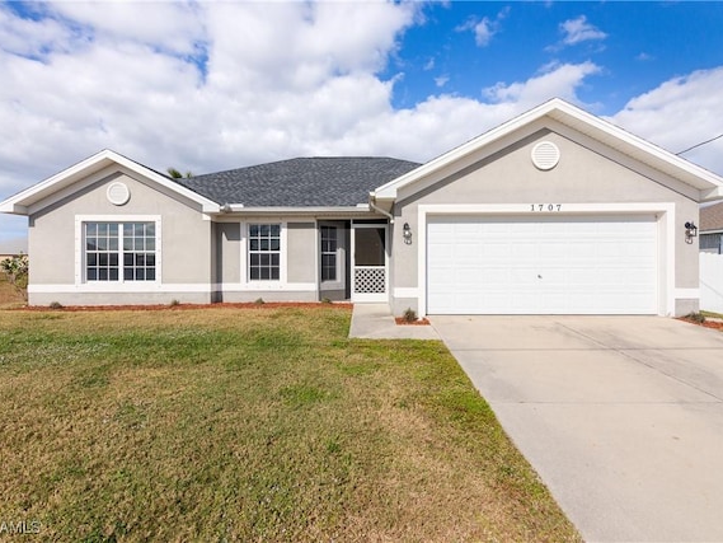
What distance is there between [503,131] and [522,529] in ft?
27.8

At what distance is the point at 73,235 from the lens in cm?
1128

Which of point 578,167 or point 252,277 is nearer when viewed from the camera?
point 578,167

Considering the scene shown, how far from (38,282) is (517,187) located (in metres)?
14.2

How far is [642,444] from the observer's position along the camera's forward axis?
10.8ft

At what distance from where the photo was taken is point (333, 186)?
43.9 ft

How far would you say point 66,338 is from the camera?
23.4 ft

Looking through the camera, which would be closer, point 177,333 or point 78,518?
point 78,518

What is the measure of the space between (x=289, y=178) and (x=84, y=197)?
661 cm

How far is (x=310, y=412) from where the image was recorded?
3.82 metres

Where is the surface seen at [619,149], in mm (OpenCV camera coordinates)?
(6310, -2989, 9013)

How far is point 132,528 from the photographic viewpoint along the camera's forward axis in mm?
2234

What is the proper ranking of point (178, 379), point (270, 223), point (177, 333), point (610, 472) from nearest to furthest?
1. point (610, 472)
2. point (178, 379)
3. point (177, 333)
4. point (270, 223)

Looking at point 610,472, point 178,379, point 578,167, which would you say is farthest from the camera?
point 578,167

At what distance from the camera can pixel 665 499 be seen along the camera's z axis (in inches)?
101

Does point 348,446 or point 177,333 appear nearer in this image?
point 348,446

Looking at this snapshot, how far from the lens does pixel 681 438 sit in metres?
3.38

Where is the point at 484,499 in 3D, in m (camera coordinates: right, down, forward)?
(0.84, 1.56, 2.52)

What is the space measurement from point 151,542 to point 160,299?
415 inches

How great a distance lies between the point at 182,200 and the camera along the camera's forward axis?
11.3m

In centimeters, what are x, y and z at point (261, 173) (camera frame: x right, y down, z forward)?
(-412, -401, 1500)

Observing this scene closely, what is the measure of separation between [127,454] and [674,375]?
6.55m

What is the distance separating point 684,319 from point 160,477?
1107 centimetres
